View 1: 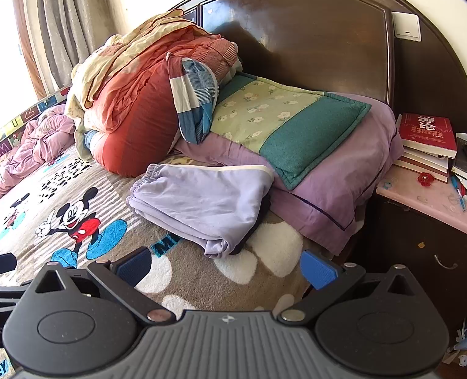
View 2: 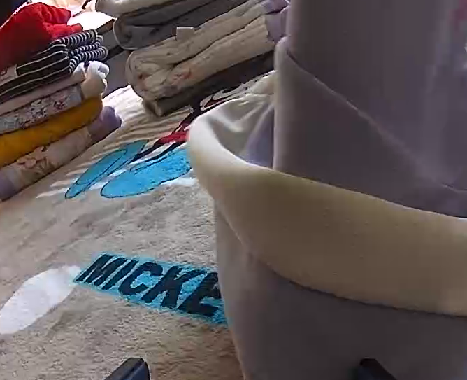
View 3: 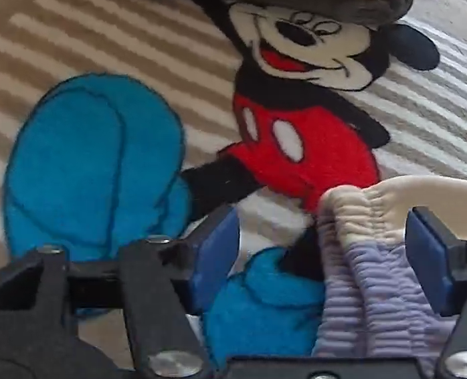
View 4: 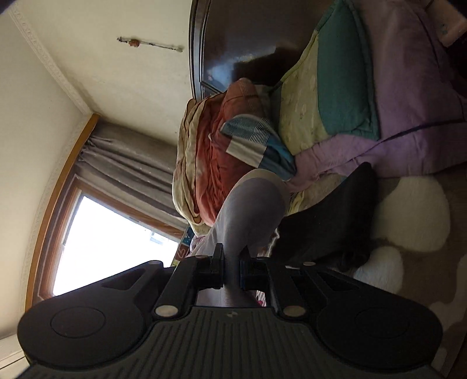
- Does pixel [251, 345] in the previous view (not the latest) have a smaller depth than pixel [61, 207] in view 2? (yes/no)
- yes
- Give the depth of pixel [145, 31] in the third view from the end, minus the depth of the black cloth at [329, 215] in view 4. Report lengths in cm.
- 38.6cm
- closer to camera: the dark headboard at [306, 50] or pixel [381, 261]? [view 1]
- pixel [381, 261]
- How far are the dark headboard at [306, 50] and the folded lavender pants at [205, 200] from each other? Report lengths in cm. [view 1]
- 52.2cm
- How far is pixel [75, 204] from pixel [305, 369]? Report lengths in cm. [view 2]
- 37.7cm
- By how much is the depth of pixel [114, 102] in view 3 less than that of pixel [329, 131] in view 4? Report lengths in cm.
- 6.4cm
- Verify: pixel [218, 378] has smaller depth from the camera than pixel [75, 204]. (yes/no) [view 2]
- yes
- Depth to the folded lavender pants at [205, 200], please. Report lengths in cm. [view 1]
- 38.7cm
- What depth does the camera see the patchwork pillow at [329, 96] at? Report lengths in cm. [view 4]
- 26.4cm
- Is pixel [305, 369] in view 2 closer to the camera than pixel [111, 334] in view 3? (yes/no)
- yes
